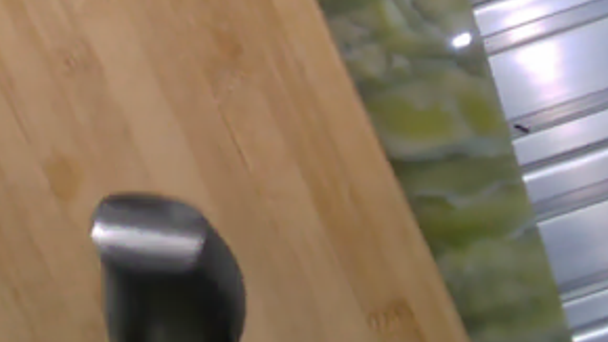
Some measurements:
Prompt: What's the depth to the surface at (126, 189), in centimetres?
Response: 41.5

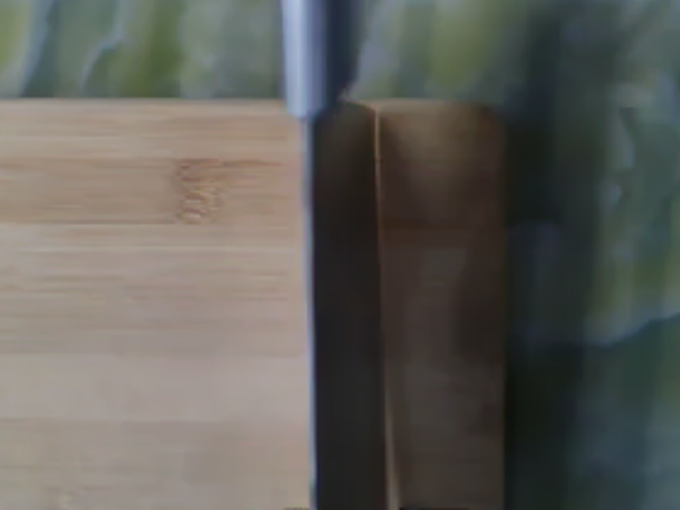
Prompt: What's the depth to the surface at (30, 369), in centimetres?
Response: 34.3

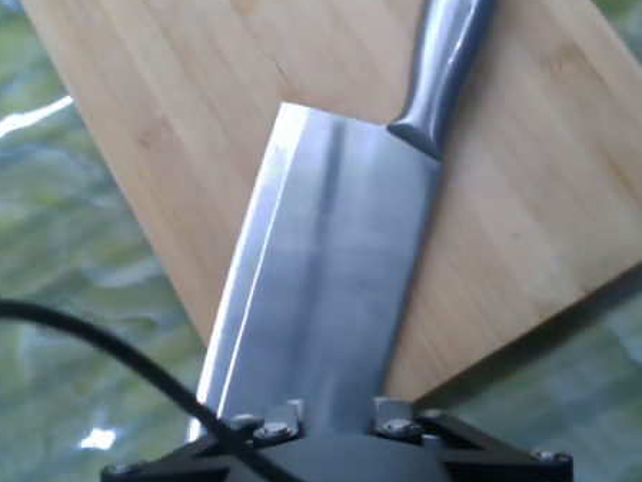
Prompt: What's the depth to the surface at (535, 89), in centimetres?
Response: 29.1

